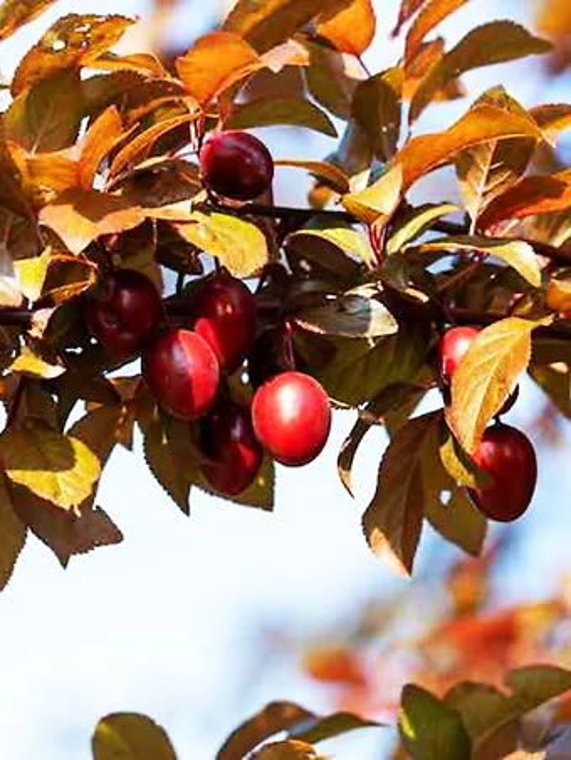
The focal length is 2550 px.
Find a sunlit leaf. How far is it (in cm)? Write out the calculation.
Position in the image: (398, 499)
Edge pixels: (390, 564), (412, 420)
Size in the image = √((412 − 390)² + (564 − 420)²) = 146 px
True size ≈ 4.6 cm
Depth = focal length × true size ÷ size in the image = 2550 × 4.6 ÷ 146 = 80.3 cm
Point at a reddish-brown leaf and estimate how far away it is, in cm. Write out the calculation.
Position in the image: (69, 46)
Edge pixels: (12, 79), (123, 15)
Size in the image = √((123 − 12)² + (79 − 15)²) = 128 px
True size ≈ 3.8 cm
Depth = focal length × true size ÷ size in the image = 2550 × 3.8 ÷ 128 = 75.7 cm
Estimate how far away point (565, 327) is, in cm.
79.4
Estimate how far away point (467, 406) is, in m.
0.745
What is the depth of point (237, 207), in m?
0.779
